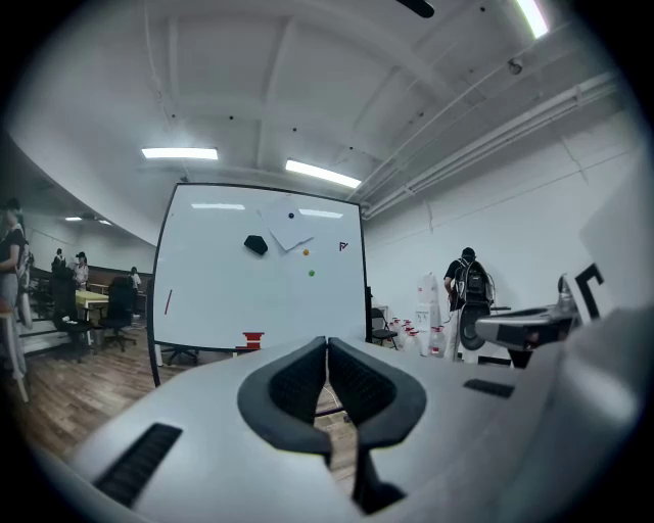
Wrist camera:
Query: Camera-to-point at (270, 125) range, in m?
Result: I'd estimate 2.09 metres.
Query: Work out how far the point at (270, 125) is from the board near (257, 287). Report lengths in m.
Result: Around 2.95 metres, point to point.
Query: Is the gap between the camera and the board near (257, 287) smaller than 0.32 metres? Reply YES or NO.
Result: NO
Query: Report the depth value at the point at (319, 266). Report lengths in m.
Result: It's roughly 0.88 metres from the lens.
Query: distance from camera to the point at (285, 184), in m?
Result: Depth: 3.43 metres.
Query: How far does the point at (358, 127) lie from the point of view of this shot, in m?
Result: It's about 2.20 metres away.
